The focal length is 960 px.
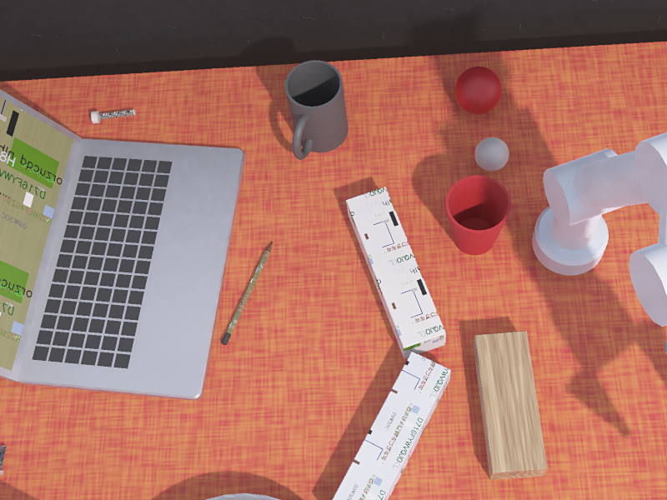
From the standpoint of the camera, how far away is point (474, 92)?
3.707 ft

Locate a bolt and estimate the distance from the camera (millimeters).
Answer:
(110, 115), 1207 millimeters

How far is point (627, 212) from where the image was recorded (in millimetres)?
1105

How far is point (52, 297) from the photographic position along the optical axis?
1.106m

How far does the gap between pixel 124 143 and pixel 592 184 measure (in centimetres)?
58.4

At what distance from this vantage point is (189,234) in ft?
3.693

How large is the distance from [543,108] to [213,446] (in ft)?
1.842

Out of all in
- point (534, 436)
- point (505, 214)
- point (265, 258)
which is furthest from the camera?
point (265, 258)

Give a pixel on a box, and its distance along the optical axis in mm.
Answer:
(395,272), 1055 mm

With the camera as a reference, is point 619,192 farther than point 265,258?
No

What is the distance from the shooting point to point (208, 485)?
39.91 inches

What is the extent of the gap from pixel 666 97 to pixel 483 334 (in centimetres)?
39.5

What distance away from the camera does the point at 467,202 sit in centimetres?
108.6

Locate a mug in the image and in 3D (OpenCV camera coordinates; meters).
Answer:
(317, 121), at (-0.019, -0.148, 1.106)

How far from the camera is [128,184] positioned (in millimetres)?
1160

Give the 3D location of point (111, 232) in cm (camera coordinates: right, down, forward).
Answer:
(-26.3, -2.0, 113.5)

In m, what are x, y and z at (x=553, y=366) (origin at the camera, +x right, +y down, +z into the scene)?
(0.237, 0.126, 1.037)

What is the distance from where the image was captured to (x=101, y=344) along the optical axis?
3.534 ft

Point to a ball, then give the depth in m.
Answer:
(491,154), 1.109 m

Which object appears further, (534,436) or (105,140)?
(105,140)

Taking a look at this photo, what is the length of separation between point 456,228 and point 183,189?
0.336 meters
